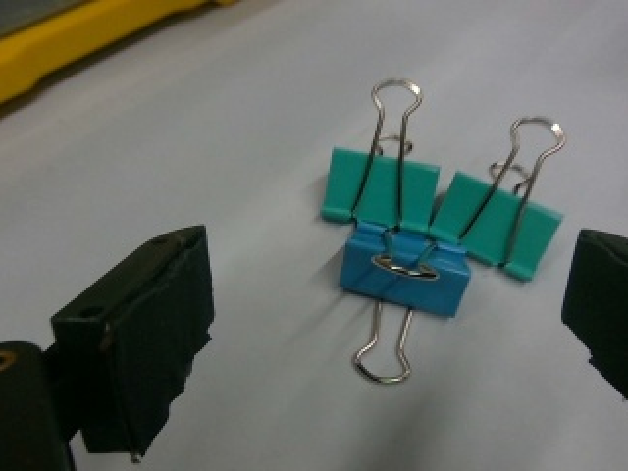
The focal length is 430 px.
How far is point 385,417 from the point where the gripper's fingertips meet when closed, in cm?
5.2

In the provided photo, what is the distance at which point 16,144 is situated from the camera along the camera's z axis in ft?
0.65

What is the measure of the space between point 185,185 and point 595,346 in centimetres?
15.6

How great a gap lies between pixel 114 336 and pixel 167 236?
0.03 meters

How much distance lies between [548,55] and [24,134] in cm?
27.1

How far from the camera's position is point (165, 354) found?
7.8 centimetres

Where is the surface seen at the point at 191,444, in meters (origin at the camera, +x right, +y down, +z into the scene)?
(-0.036, 0.062, 0.128)

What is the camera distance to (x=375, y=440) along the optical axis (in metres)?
0.13

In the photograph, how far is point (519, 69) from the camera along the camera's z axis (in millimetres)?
226

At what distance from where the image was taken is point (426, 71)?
0.23 meters

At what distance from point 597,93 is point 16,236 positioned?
27.8 centimetres

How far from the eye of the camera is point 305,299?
0.502 feet

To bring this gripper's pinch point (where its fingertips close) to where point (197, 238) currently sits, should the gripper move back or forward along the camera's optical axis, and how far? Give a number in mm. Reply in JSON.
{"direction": "back", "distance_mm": 19}

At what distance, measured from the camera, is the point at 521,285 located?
154 millimetres

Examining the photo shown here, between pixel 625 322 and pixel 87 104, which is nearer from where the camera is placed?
pixel 625 322

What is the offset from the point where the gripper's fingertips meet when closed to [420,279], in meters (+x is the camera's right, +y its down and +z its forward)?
(0.017, 0.007, 0.029)

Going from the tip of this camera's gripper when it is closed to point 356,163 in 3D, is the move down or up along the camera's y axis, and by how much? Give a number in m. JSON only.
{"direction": "up", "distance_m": 0.035}

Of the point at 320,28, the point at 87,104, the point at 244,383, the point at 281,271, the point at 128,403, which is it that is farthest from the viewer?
the point at 320,28

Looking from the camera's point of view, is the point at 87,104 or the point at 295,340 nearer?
the point at 295,340

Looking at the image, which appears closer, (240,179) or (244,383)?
(244,383)

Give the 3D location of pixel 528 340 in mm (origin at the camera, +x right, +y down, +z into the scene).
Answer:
(75, 37, 142)

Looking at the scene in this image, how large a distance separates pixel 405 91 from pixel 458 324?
12.7 centimetres

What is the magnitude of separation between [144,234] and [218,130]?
0.201 feet

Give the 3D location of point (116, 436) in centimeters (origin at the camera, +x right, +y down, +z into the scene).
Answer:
(-3.0, 3.1, 6.8)

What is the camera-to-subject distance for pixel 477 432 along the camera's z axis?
0.13 m

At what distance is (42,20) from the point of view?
206mm

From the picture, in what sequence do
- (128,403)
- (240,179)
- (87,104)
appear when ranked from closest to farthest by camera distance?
(128,403) → (240,179) → (87,104)
